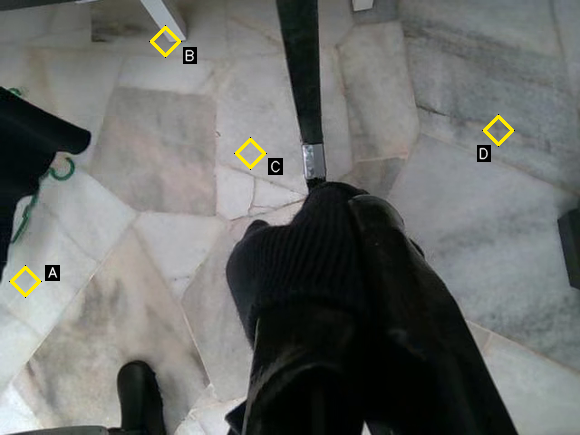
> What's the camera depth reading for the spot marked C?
around 27.5 in
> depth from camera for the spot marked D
around 26.2 in
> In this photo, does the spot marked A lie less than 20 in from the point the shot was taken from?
no
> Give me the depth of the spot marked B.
around 30.1 in
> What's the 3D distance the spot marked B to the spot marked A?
around 21.9 in
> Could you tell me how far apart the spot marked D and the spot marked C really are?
around 18.1 in
